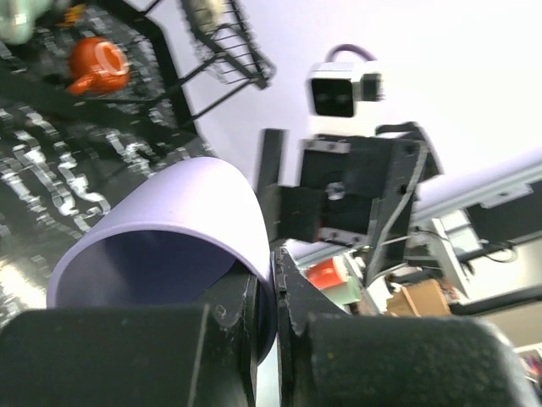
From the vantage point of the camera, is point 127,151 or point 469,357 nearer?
point 469,357

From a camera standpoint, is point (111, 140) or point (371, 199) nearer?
point (371, 199)

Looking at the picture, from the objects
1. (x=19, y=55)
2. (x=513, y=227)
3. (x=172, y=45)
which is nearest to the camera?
(x=19, y=55)

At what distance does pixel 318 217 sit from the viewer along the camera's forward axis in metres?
0.30

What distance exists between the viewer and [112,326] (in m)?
0.03

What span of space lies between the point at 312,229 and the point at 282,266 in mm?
196

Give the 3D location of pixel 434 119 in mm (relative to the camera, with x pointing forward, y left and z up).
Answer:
(756, -373, 200)

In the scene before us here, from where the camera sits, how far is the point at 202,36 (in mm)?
425

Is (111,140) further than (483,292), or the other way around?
(483,292)

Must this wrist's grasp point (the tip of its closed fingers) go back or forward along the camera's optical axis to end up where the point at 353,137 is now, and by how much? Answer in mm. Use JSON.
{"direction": "forward", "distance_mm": 136}

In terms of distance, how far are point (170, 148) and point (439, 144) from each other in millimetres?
617

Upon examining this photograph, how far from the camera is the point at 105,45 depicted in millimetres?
499

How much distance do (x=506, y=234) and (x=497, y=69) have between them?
0.47 meters

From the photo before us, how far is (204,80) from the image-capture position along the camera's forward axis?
0.80 meters

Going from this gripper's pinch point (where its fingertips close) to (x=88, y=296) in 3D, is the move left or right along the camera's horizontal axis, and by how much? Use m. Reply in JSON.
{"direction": "left", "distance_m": 0.065}

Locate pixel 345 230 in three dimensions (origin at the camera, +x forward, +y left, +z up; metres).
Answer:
(0.307, -0.069, -0.022)

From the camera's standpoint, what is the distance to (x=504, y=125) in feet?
2.42

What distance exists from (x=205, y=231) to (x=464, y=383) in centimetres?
7.7

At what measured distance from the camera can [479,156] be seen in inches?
30.59

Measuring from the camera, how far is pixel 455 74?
2.315 feet

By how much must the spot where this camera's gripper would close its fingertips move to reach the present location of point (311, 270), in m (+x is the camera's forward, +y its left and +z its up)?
(0.838, -0.118, -0.173)

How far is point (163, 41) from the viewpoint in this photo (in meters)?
0.72

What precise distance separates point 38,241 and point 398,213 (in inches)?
15.49

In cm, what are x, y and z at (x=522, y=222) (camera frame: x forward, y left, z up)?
(89.6, -68.6, -4.4)

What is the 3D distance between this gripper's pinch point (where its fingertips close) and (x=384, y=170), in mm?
167

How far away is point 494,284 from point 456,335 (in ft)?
18.06

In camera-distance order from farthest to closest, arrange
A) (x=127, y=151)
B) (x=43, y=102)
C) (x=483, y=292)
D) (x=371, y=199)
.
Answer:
(x=483, y=292)
(x=127, y=151)
(x=43, y=102)
(x=371, y=199)
